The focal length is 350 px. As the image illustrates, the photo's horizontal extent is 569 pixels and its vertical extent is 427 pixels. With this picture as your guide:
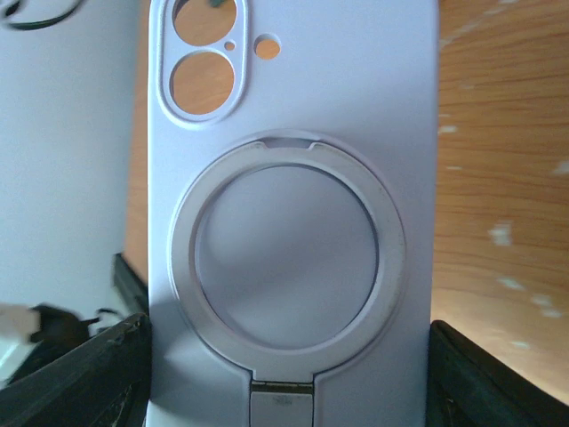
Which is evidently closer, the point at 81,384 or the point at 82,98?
the point at 81,384

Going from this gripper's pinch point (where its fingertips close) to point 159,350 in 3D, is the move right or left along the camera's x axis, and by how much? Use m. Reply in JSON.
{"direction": "left", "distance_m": 0.032}

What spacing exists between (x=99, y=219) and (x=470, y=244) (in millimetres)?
706

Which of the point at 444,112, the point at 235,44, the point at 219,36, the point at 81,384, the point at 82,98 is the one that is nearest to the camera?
the point at 81,384

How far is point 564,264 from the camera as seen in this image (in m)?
0.11

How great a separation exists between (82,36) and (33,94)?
13.7 centimetres

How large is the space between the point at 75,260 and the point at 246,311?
0.72 meters

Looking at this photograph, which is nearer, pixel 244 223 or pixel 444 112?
pixel 244 223

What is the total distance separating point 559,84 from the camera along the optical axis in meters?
0.12

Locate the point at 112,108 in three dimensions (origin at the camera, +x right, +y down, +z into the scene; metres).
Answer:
(-0.332, -0.199, 0.668)

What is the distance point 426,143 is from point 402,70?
0.059 ft

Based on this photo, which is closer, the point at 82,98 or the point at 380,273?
the point at 380,273

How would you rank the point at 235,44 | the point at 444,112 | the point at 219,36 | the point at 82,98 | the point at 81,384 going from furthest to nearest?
the point at 82,98 → the point at 219,36 → the point at 444,112 → the point at 235,44 → the point at 81,384

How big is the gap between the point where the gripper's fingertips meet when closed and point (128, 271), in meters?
0.58

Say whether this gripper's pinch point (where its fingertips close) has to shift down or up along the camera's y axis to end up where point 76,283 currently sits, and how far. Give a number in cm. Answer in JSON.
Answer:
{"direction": "down", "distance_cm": 10.9}

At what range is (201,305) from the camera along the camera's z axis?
0.08 m

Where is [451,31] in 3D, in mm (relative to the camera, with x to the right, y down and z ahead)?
(71, -77, 147)

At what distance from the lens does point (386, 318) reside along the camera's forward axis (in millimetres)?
79

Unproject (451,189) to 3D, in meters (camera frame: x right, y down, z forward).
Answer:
(0.070, -0.010, 0.145)

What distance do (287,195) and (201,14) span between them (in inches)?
15.05

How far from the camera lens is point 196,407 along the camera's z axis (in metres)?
0.08

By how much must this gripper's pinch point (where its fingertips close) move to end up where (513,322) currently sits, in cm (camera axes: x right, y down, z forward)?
(8.1, 0.7, 2.9)

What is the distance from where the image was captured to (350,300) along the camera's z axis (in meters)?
0.08

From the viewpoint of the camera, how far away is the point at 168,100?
0.282ft

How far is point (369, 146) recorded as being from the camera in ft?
0.27

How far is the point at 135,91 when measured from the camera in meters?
0.64

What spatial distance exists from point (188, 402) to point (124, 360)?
1.8 centimetres
